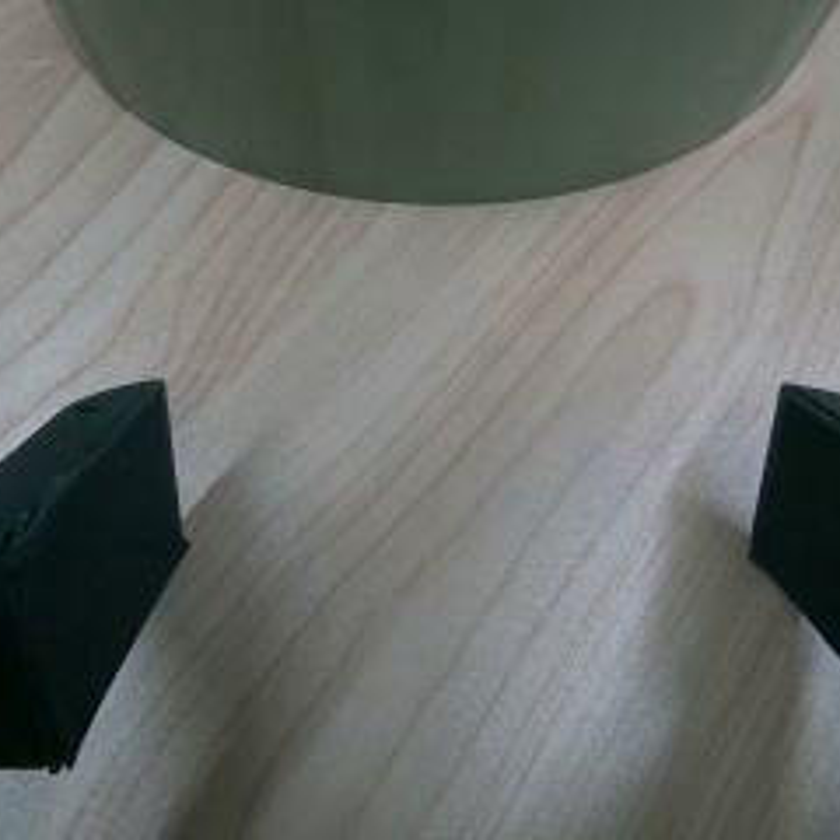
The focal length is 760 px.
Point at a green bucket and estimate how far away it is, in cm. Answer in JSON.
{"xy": [435, 89], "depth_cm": 10.6}
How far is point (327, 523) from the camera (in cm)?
10.3
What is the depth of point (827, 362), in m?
0.114
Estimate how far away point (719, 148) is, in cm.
13.3
